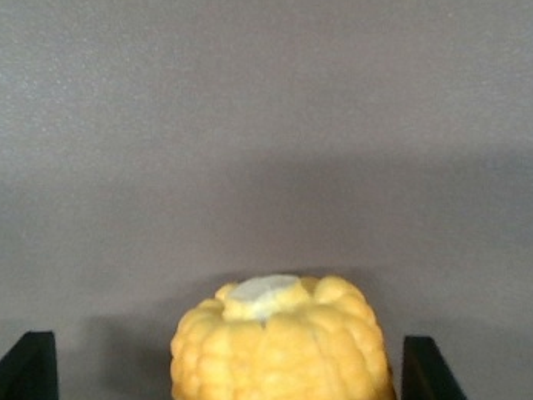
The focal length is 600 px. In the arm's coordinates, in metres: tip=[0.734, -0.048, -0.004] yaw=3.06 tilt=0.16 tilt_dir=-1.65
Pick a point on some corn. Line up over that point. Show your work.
Corn: pixel (281, 388)
Spot straight below the gripper: (235, 349)
Error right in the picture ≈ 0.013 m
Error up in the picture ≈ 0.004 m
Picture right, in the arm's axes = (cos(yaw), sin(yaw)) = (cos(3.06), sin(3.06)) = (-0.997, 0.082)
Picture up, in the arm's axes = (-sin(yaw), cos(yaw)) = (-0.082, -0.997)
Move = error right × picture right + error up × picture up = 0.013 × (-0.997, 0.082) + 0.004 × (-0.082, -0.997) = (-0.013, -0.003) m
New position = tip + move = (0.734, -0.048) + (-0.013, -0.003) = (0.721, -0.051) m
Distance to move = √((-0.013)² + (-0.003)²) = 0.013 m
Lined up already (within 0.02 m)? 0.013 < 0.02, so yes
